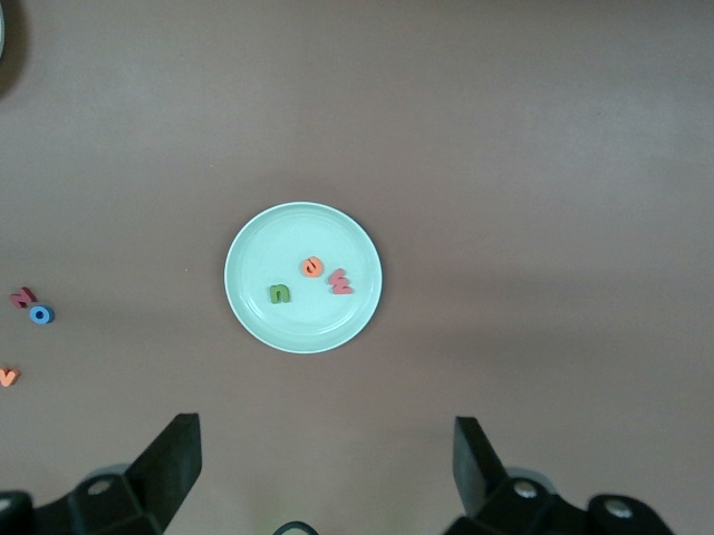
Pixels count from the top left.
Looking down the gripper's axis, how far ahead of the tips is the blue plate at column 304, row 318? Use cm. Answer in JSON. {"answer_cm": 41.1}
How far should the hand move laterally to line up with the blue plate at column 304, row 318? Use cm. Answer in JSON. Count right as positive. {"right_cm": -6.0}
